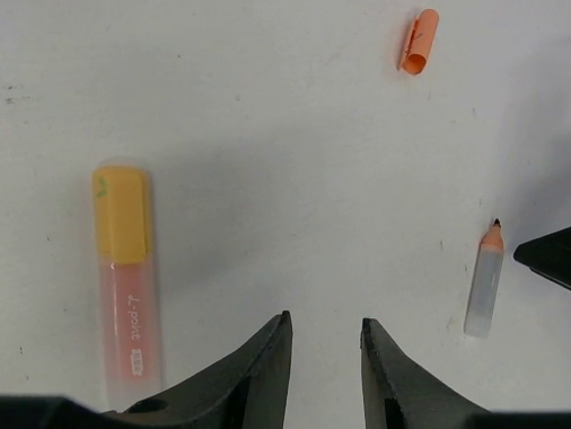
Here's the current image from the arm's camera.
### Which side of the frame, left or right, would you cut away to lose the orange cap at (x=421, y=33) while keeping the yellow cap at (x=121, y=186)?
Right

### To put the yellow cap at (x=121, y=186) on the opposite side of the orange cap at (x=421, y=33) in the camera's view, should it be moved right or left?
Right

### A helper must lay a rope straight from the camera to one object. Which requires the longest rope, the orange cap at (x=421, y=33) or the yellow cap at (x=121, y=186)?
The orange cap

